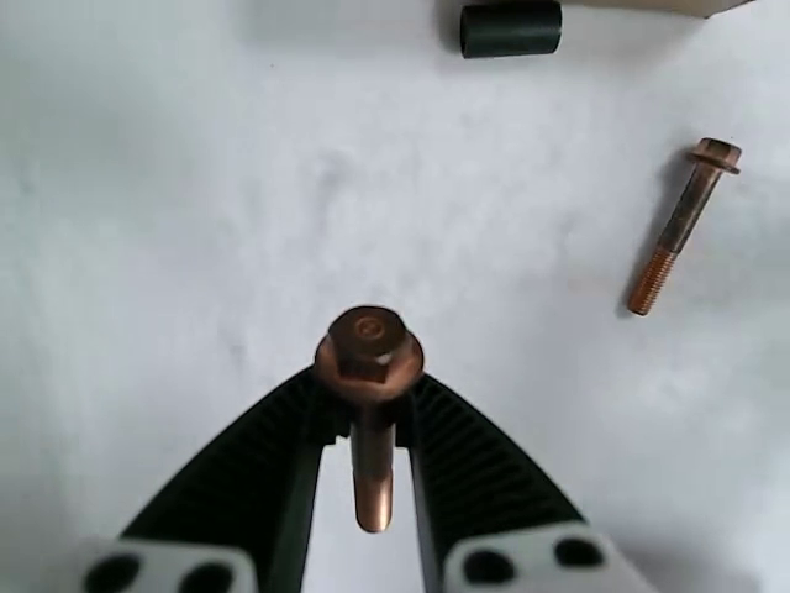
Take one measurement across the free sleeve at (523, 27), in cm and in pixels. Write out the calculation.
Actual size ≈ 3.9 cm
Edges: (459, 31), (561, 26)
Size in pixels = √((561 - 459)² + (31 - 26)²) = 102 px
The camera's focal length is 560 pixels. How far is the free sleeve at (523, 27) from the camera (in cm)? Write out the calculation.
Depth = focal length · actual size / size in pixels = 560 · 3.9 / 102 = 21.4 cm
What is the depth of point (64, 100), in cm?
22.2
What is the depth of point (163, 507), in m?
0.087
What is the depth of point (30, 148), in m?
0.225
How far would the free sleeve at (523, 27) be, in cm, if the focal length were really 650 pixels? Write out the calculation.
Depth = focal length · actual size / size in pixels = 650 · 3.9 / 102 = 24.9 cm
